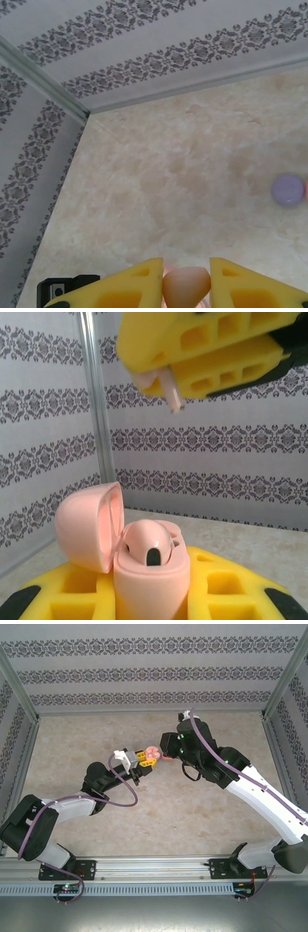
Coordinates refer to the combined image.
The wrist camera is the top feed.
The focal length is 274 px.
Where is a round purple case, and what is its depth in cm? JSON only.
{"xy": [288, 189], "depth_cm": 41.5}
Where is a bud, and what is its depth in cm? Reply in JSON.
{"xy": [186, 284], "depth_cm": 8.7}
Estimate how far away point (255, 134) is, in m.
0.513
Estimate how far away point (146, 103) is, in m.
0.716
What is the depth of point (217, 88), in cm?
61.5
